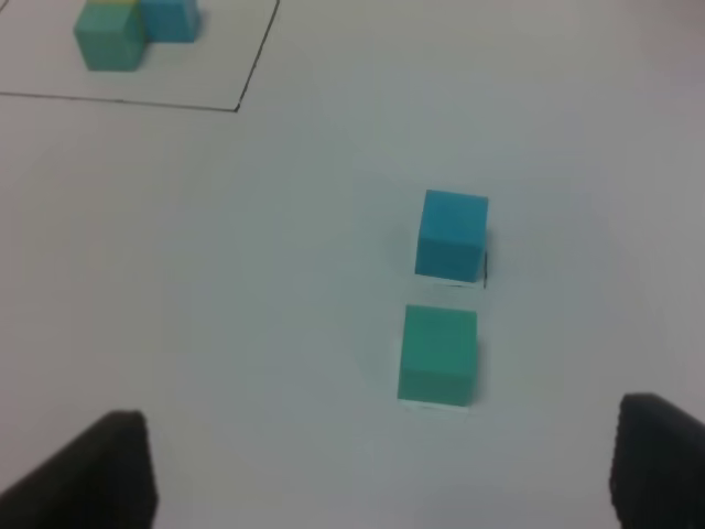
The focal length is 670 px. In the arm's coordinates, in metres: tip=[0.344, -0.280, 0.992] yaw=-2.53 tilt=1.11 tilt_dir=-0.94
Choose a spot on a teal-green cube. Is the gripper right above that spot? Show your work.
Teal-green cube: at (440, 355)
Spot straight below the gripper: below the image
Offset right in the image ≈ 0.042 m
Offset up in the image ≈ 0.142 m
Image right, in the arm's axes = (cos(yaw), sin(yaw)) = (cos(-2.53), sin(-2.53)) = (-0.819, -0.574)
Image up, in the arm's axes = (-sin(yaw), cos(yaw)) = (0.574, -0.819)
Move = offset right * image right + offset up * image up = 0.042 * (-0.819, -0.574) + 0.142 * (0.574, -0.819) = (0.047, -0.140) m
Target = tip + move = (0.344, -0.280) + (0.047, -0.140) = (0.391, -0.420) m
Length of the move = sqrt(0.047^2 + (-0.140)^2) = 0.148 m
Lined up (within 0.02 m)? 0.148 >= 0.02, so no
